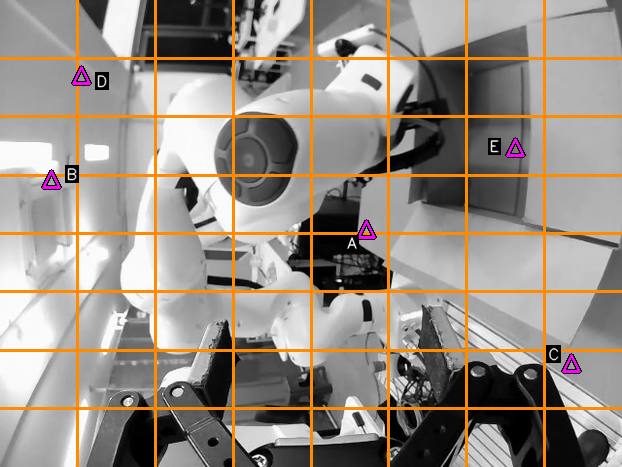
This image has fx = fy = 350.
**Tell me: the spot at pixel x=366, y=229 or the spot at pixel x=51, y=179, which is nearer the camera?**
spot at pixel x=366, y=229

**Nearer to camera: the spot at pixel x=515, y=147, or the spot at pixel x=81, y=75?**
spot at pixel x=515, y=147

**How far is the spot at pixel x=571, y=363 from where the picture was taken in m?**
0.38

